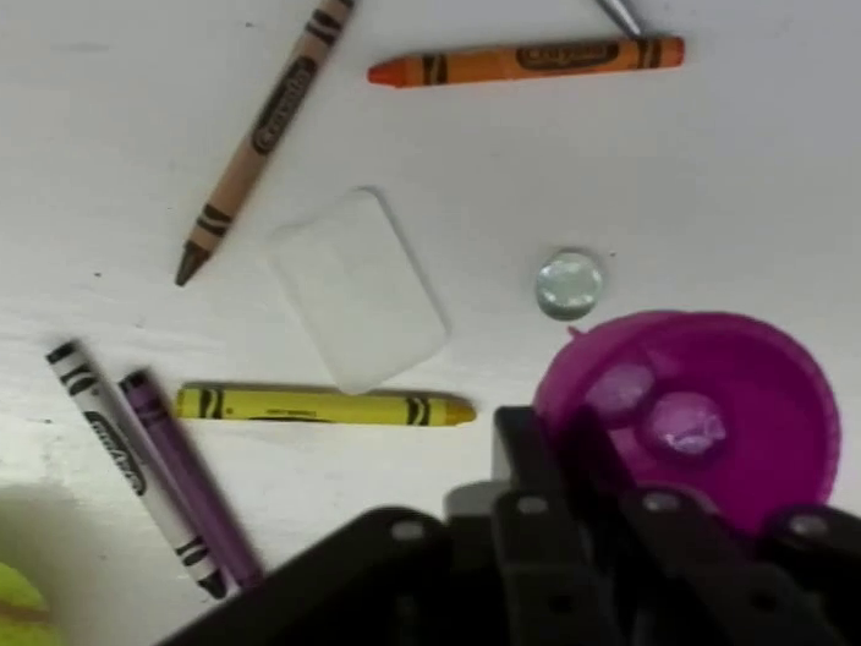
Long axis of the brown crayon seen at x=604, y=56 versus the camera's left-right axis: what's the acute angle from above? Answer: 4°
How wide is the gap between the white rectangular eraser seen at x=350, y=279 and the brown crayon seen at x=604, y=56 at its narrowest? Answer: 0.030 meters
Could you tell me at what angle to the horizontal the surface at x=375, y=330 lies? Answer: 0°
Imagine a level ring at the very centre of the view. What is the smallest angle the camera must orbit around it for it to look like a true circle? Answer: 13°
